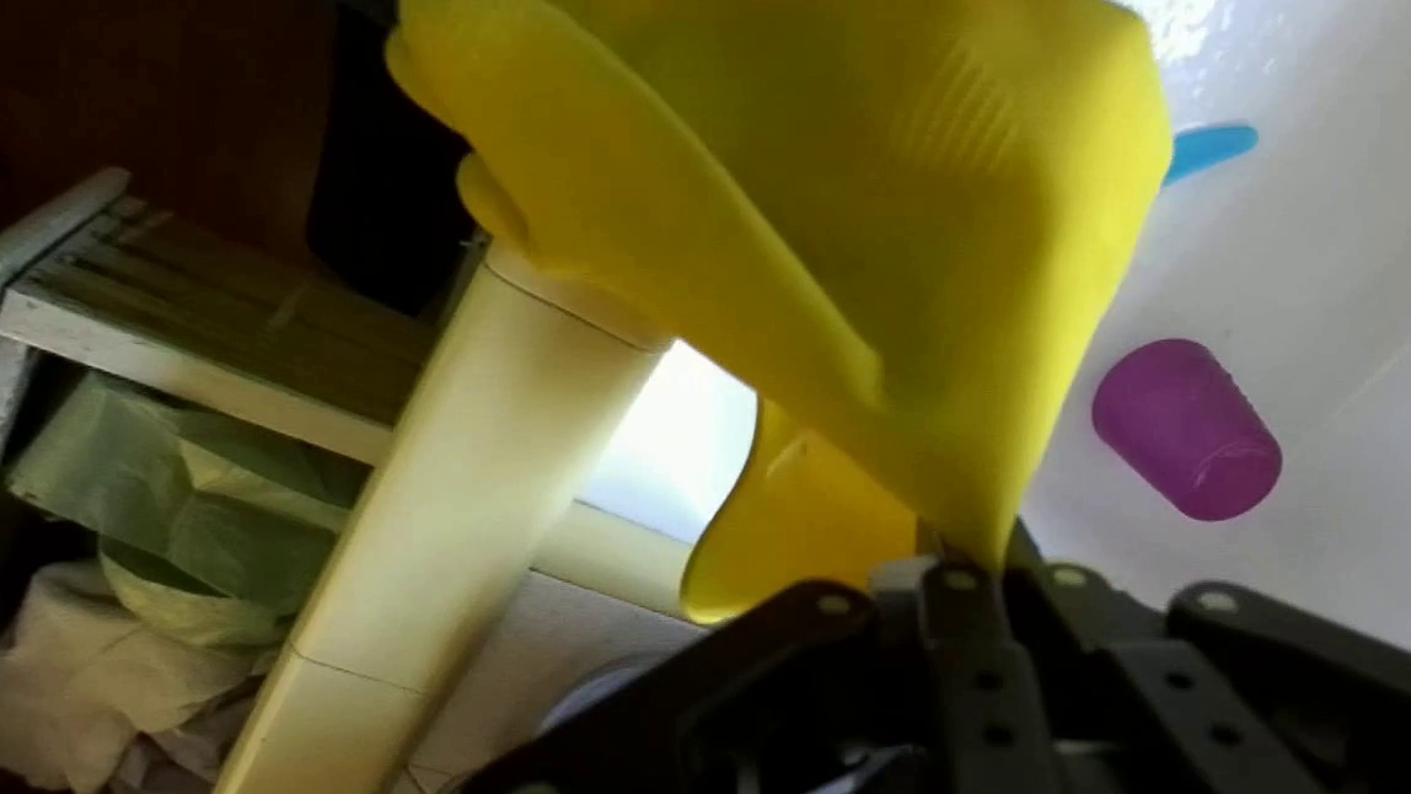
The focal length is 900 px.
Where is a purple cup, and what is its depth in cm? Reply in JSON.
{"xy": [1176, 419], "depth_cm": 46.2}
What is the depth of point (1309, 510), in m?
0.57
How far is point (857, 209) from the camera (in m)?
0.15
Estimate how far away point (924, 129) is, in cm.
15.4
